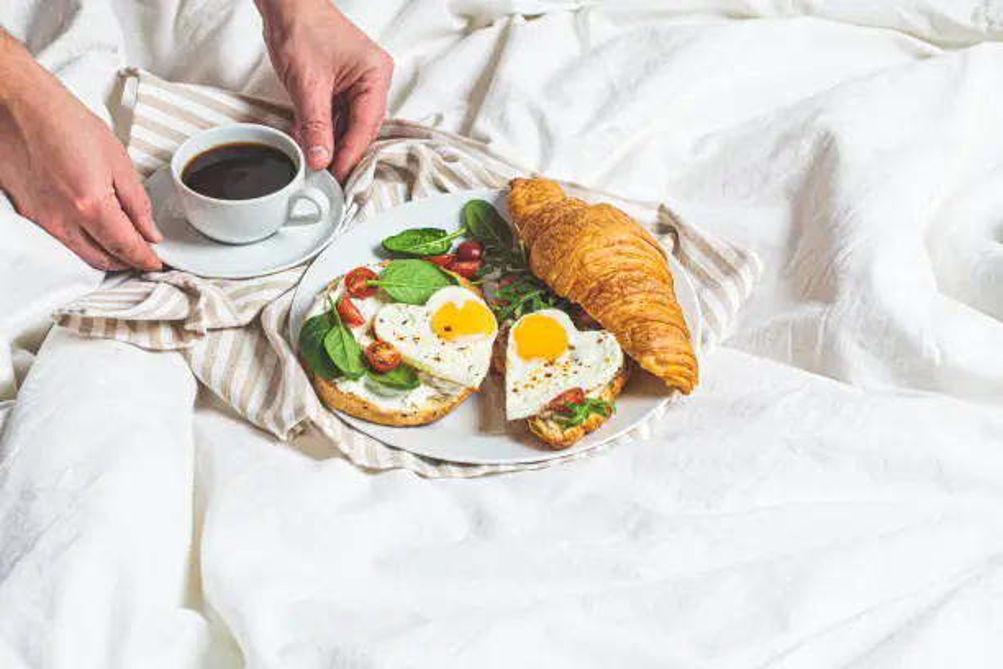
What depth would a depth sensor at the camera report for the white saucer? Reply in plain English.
That's 1.084 m.
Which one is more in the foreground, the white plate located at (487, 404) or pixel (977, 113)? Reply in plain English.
The white plate located at (487, 404) sits closer.
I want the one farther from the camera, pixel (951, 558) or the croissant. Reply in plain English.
The croissant is further away.
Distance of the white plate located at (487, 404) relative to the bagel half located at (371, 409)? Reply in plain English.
approx 0.082 m
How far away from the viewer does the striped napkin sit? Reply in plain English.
Close to 1.049 m.
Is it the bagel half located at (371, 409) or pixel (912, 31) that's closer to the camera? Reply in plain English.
Looks like the bagel half located at (371, 409).
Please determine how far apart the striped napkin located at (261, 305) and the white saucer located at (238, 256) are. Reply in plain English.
roughly 0.054 m
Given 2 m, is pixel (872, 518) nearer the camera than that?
Yep
